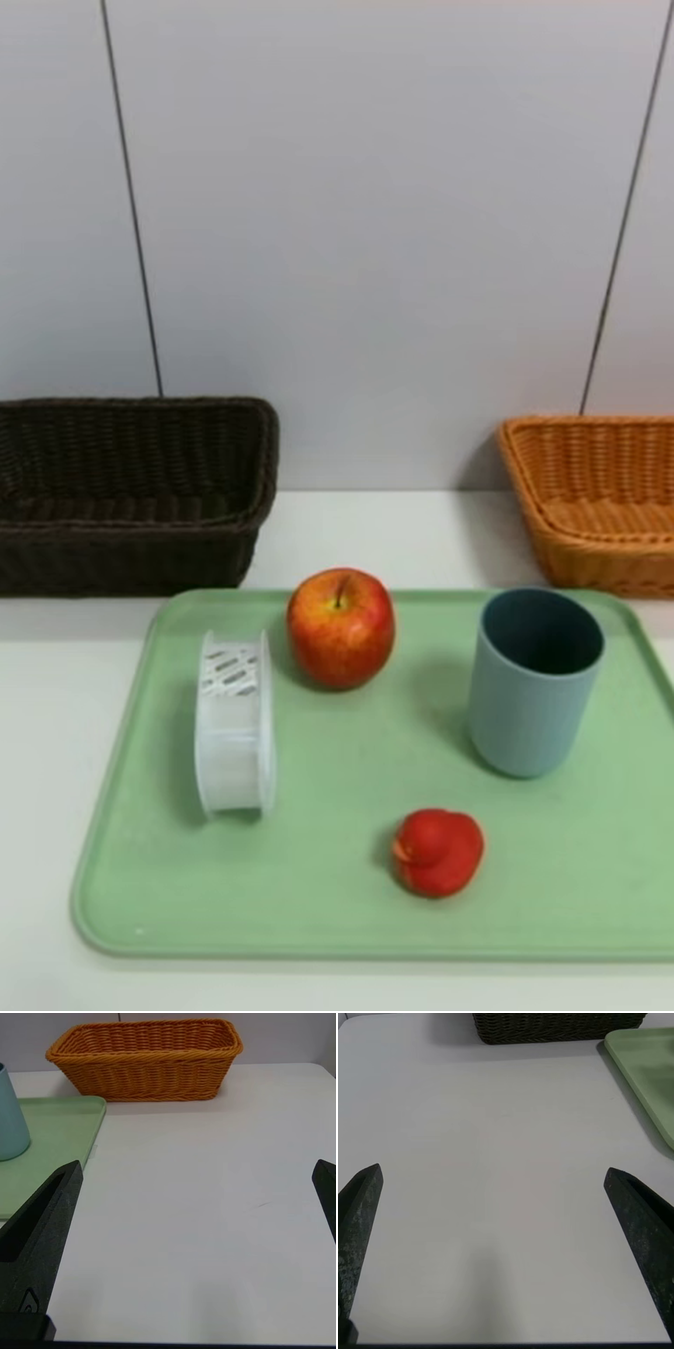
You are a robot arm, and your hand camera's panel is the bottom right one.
Does the camera see the surface at [377, 1047] from a shorter distance than the surface at [382, 1281]?
Answer: no
As seen in the photo, which lies farther from the camera: the surface at [673, 1062] or the surface at [389, 1287]?
Answer: surface at [673, 1062]
please estimate depth for the surface at [589, 1308]
Give it in centimetres. Number only.
Answer: 20.1
What's the distance to the surface at [392, 1311] from the camera position? Give it in centimetres. Number only.
Answer: 19.2
please estimate depth for the surface at [426, 1333]
Give it in centimetres. Number only.
Answer: 18.5
